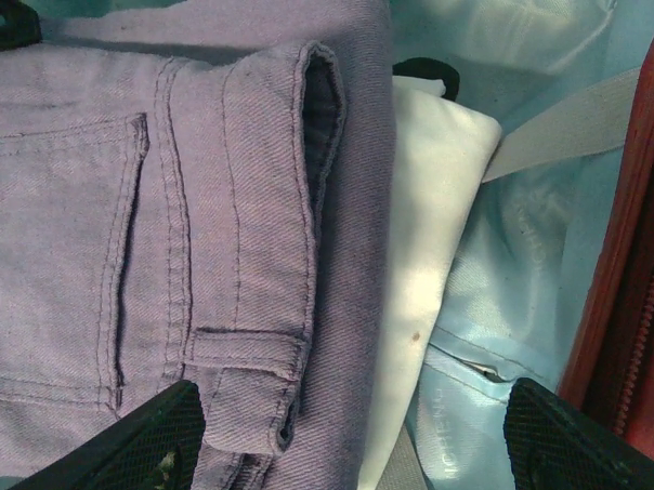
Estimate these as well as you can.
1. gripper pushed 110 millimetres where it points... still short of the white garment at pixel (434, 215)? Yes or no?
No.
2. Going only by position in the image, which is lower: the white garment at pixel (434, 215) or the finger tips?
In the image, the finger tips appear lower than the white garment at pixel (434, 215).
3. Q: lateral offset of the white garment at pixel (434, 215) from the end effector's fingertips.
0.032 metres right, roughly.
